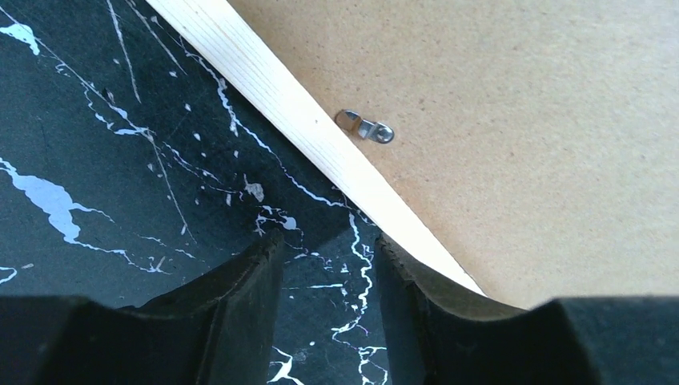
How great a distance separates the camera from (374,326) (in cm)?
20.3

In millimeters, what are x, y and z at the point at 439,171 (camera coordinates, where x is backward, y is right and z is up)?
(-160, 49, 11)

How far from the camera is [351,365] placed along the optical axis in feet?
0.700

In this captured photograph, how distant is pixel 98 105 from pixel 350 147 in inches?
3.47

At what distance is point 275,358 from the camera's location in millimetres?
188

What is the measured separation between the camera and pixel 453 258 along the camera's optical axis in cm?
19.4

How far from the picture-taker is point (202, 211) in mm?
136

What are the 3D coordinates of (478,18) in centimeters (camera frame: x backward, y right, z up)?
(-12.4, 5.2, 6.4)

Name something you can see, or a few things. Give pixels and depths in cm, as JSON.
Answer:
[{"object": "small metal clips", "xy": [364, 128], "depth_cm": 13.9}]

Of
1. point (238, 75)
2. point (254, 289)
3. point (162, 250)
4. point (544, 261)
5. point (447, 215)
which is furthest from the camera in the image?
point (544, 261)

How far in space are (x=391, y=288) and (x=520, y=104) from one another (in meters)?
0.103

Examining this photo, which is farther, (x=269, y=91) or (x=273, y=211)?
(x=273, y=211)

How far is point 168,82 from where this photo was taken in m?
0.111

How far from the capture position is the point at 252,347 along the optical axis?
93mm

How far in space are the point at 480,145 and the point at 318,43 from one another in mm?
87

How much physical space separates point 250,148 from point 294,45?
4.0 centimetres

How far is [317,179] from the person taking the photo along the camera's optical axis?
145 millimetres

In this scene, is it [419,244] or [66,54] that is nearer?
[66,54]
